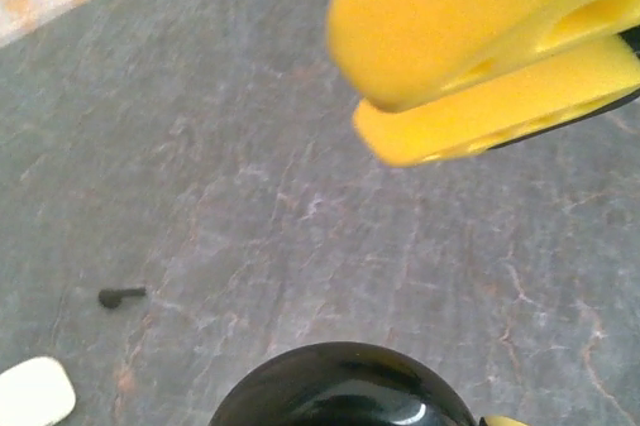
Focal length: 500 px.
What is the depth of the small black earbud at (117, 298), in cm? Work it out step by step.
Actual size ≈ 3.0 cm
Opposite edges: (98, 298), (142, 298)
Apparent size = 142 − 98 = 44 px
Depth = focal length × actual size ÷ apparent size = 500 × 3.0 ÷ 44 = 34.1 cm
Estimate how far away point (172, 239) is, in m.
0.399
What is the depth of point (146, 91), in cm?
49.0
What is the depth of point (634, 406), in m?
0.366
